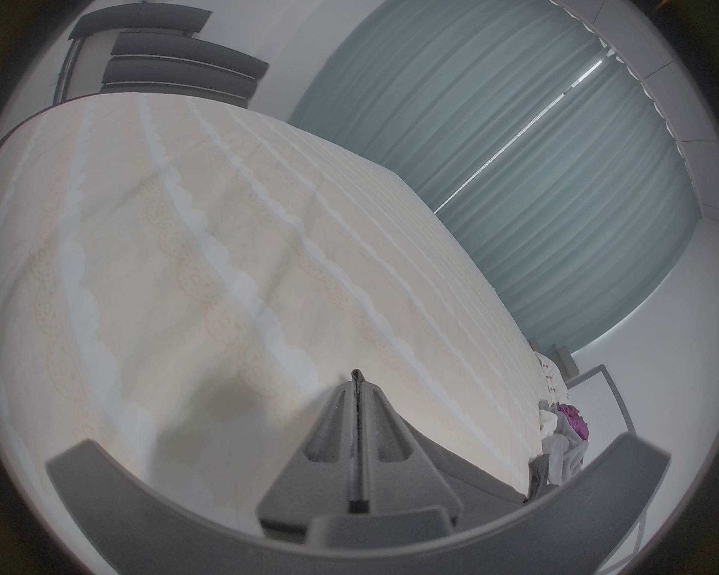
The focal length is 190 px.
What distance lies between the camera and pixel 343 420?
0.212 feet

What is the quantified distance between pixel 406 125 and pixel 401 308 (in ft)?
4.997

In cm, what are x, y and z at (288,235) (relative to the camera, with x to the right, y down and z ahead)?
(-5.7, -4.3, 14.9)

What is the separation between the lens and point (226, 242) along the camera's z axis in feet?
0.353

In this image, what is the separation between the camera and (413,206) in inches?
25.73

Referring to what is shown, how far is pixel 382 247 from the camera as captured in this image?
9.91 inches

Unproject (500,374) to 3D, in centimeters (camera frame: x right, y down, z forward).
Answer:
(26.7, 16.4, 29.8)

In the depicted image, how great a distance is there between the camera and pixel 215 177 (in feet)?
0.426

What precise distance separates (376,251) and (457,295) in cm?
22.6

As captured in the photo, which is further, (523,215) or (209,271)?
(523,215)

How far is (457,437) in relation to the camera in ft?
0.451

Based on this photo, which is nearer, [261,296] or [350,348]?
[261,296]

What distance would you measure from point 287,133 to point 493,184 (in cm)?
129.7

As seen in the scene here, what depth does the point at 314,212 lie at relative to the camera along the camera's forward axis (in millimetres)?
195

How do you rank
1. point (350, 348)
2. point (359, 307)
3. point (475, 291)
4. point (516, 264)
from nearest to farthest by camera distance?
point (350, 348), point (359, 307), point (475, 291), point (516, 264)

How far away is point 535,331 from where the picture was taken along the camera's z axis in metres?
1.178

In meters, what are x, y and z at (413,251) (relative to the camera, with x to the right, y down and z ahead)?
(0.096, -0.064, 0.329)

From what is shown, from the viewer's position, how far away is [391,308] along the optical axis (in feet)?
0.603

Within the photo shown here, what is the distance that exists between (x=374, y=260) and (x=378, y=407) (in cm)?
16.4

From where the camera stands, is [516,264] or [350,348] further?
[516,264]

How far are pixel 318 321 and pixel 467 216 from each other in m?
1.391

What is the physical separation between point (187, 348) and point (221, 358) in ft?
0.052

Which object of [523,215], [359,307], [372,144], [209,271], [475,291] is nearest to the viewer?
[209,271]
